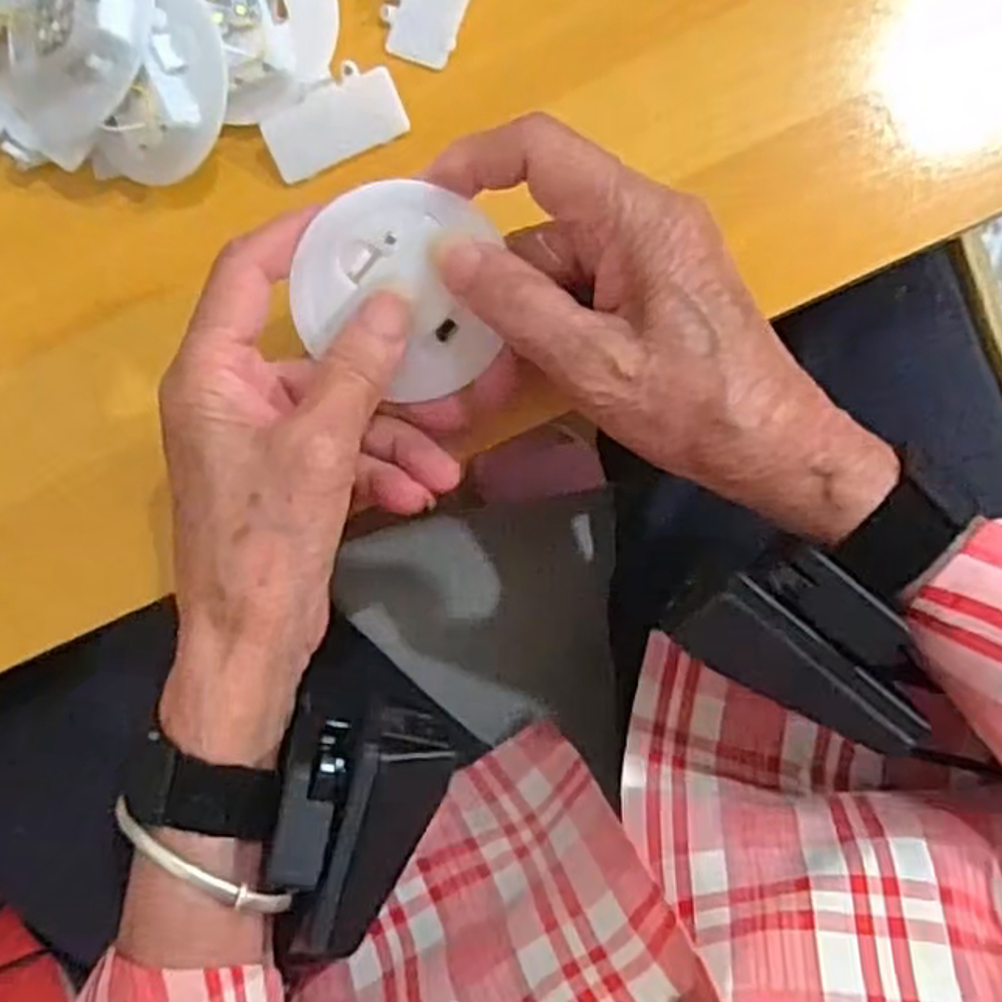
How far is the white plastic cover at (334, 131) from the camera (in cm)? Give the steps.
Edge pixels: (267, 149), (398, 90)
Real size: about 4.9 cm
Apparent size = sqrt((398 - 267)^2 + (149 - 90)^2) = 144 px
Focal length: about 970 px
Distance from the camera = focal length * real size / apparent size = 970 * 4.9 / 144 = 33.0 cm
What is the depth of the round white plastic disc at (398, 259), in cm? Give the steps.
Edge pixels: (395, 178), (395, 403)
Real size: about 6.8 cm
Apparent size = 403 - 178 = 225 px
Distance from the camera = focal length * real size / apparent size = 970 * 6.8 / 225 = 29.3 cm
